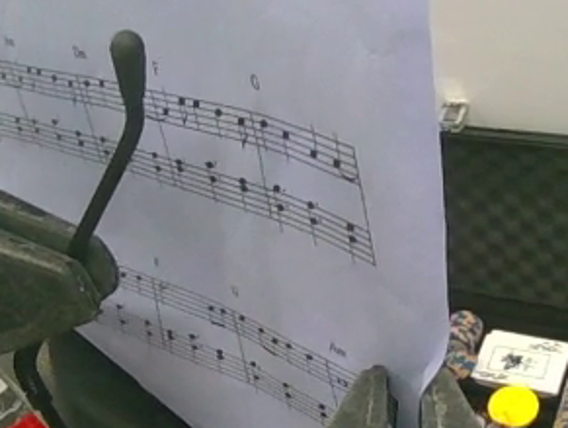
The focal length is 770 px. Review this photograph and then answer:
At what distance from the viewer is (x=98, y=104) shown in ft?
0.599

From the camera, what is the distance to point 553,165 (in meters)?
0.711

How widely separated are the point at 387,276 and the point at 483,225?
68.7 cm

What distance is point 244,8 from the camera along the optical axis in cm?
13.3

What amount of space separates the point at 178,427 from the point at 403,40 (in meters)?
0.144

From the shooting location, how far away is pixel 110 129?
0.606 ft

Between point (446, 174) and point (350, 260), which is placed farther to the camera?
point (446, 174)

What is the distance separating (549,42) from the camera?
673 millimetres

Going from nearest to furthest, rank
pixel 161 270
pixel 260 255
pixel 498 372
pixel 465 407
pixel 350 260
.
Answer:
pixel 465 407, pixel 350 260, pixel 260 255, pixel 161 270, pixel 498 372

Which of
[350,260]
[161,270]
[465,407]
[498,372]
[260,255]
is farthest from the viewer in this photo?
[498,372]

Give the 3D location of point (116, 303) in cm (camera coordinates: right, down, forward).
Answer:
(-4.4, 2.4, 21.3)

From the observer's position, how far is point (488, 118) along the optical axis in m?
0.746

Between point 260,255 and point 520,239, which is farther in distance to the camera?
point 520,239

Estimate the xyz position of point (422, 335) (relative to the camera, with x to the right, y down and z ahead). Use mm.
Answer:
(23, 20, 127)

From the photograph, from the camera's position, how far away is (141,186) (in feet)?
0.597

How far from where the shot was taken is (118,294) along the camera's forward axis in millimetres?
210

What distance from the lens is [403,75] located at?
4.41 inches

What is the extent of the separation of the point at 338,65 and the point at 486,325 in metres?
0.740

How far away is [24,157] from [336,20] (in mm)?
127

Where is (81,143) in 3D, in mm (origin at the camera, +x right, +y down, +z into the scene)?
(-48, -16, 196)

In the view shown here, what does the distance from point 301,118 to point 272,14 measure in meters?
0.017

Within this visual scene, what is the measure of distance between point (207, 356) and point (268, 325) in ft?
0.105

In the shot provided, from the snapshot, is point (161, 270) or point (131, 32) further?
point (161, 270)
